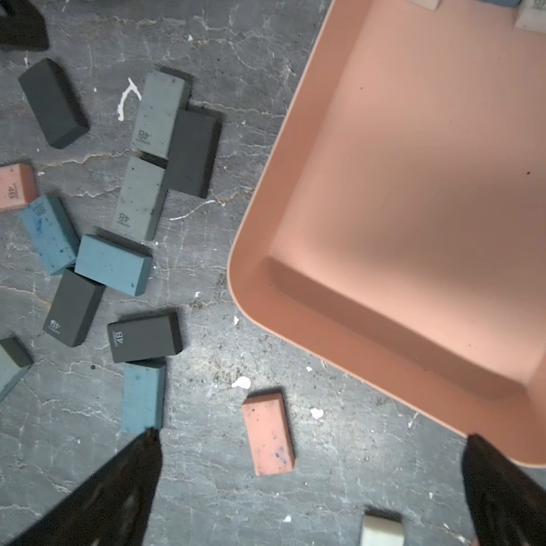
If arms enter from the left and right edges of the photo and the nearer arm always does the grasp, should the right arm take the dark grey eraser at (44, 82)?
No.
If the hand sits mid-frame, which side of it, right or left, has less room to spare because of the dark grey eraser?
Left.
